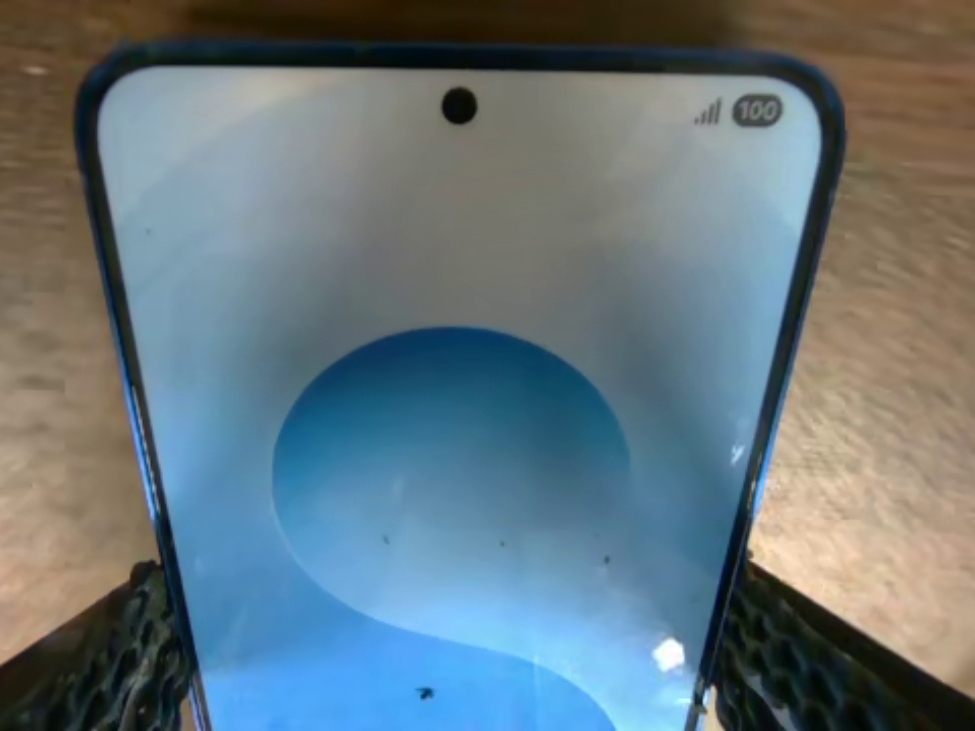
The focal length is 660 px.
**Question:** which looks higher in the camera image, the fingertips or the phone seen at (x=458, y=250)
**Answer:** the phone seen at (x=458, y=250)

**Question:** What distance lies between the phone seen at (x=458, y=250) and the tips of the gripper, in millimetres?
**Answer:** 54

